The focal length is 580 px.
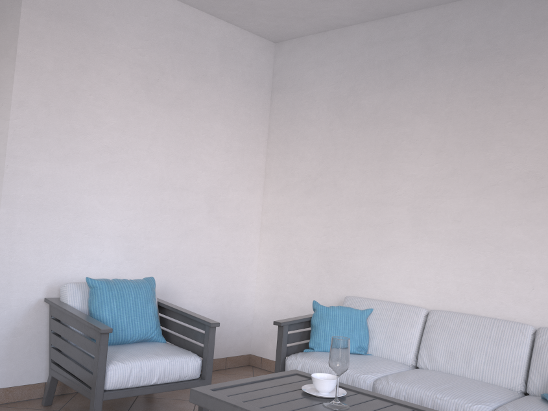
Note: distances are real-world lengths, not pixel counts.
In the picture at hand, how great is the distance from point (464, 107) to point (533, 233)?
970mm

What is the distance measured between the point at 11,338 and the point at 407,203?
9.18ft

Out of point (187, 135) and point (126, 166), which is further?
point (187, 135)

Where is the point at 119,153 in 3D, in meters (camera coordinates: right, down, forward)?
(-1.10, -0.37, 4.05)

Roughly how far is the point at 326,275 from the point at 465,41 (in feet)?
6.60

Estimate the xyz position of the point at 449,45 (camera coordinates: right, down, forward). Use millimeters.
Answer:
(1236, -1130, 4071)

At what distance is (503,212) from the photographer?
3718 mm

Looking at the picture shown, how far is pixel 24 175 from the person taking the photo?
11.7 ft

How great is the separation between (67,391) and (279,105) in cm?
288

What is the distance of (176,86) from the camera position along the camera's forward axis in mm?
4410

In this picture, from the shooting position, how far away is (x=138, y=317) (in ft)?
11.8

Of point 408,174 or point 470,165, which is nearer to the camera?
point 470,165

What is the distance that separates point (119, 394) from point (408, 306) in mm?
1945

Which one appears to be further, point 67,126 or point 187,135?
point 187,135

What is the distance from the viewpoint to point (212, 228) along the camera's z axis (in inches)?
186

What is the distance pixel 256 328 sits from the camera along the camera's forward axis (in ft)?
16.6

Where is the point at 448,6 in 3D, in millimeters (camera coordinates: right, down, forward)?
(1238, -1416, 4106)

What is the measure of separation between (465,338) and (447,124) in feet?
4.81

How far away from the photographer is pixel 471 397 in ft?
9.96

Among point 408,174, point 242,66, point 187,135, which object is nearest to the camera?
point 408,174

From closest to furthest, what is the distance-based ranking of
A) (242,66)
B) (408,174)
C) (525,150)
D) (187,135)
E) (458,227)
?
(525,150), (458,227), (408,174), (187,135), (242,66)

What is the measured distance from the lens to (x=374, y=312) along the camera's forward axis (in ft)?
13.2

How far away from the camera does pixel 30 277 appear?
3598mm
